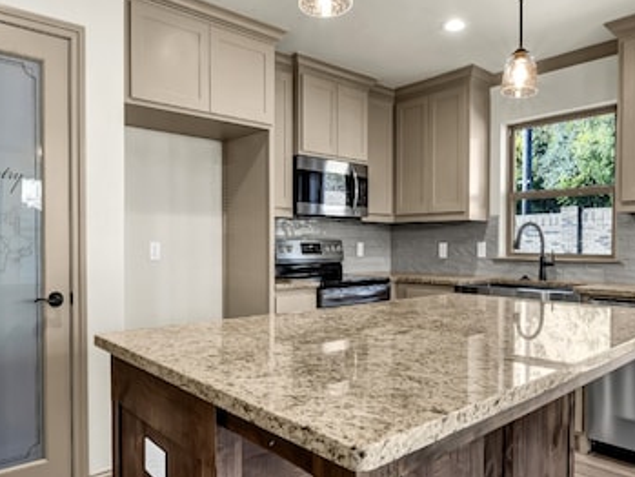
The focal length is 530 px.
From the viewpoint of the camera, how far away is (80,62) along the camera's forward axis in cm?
247

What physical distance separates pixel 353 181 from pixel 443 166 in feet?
2.41

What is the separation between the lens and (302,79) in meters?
3.82

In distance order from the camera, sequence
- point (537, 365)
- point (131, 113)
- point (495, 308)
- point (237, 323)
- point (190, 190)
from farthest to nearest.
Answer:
point (190, 190) > point (131, 113) > point (495, 308) > point (237, 323) > point (537, 365)

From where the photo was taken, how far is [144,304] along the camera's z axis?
10.9 ft

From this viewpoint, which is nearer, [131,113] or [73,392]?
[73,392]

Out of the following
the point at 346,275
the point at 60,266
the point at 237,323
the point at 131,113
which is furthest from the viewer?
the point at 346,275

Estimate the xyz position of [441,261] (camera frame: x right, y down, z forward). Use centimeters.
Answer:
(105, 20, 448)

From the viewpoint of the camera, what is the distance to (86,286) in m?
2.45

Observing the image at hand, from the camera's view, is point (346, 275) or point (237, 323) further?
point (346, 275)

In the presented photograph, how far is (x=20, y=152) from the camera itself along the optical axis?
2315 millimetres

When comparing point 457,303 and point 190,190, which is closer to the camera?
point 457,303

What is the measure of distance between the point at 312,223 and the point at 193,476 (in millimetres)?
3260

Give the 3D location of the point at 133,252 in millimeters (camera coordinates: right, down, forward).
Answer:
(-1127, 89, 3291)

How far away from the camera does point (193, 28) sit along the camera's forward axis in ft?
9.73

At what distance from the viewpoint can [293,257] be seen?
157 inches

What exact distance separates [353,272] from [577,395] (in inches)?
81.3

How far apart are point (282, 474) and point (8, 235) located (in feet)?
5.75

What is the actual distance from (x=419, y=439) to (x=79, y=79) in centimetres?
236

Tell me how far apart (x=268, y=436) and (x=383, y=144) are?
152 inches

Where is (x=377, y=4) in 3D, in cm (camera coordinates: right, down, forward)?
(33, -129, 299)

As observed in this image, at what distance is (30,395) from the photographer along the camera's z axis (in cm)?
232

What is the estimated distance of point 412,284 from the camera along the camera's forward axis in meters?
4.16
